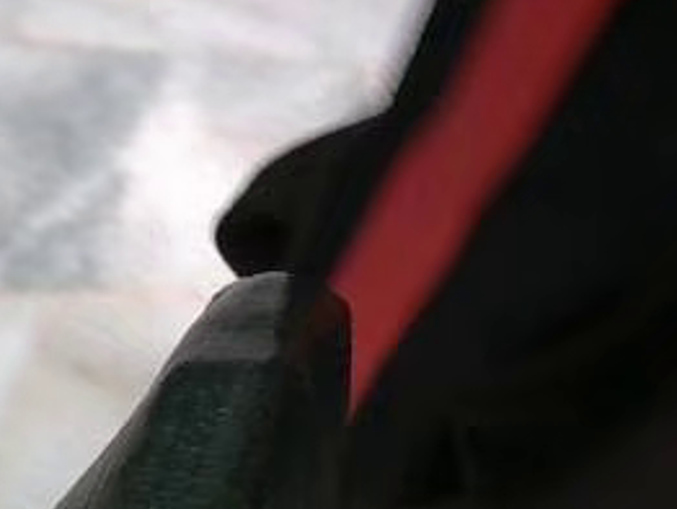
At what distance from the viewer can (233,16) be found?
90.6 cm

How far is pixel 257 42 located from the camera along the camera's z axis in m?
0.897

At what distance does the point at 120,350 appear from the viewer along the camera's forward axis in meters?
0.767

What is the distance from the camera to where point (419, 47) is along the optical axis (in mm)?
94

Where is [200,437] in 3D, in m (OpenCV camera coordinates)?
(-0.008, 0.011, 0.067)

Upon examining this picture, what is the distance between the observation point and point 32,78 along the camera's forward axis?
86.4 centimetres

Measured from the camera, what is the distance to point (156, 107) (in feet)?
2.824

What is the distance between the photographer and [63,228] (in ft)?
2.654

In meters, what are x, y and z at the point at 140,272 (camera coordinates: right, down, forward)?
(-0.143, 0.013, 0.796)

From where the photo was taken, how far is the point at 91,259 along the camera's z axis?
2.618 feet

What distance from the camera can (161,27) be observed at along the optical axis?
0.894 meters
